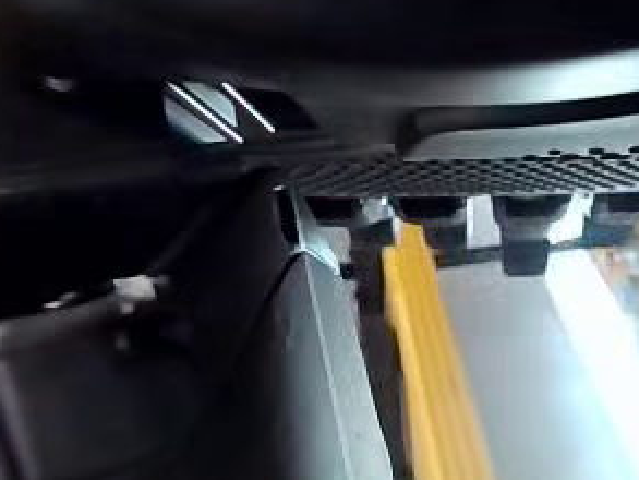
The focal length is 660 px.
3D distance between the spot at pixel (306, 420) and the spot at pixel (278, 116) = 1.4 in
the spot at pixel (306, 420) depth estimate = 2.4 in
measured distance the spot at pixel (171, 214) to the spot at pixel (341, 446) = 1.1 in
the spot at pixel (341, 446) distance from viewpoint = 2.7 in
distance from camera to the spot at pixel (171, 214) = 2.6 in
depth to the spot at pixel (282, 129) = 3.1 in
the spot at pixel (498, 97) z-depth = 2.2 in
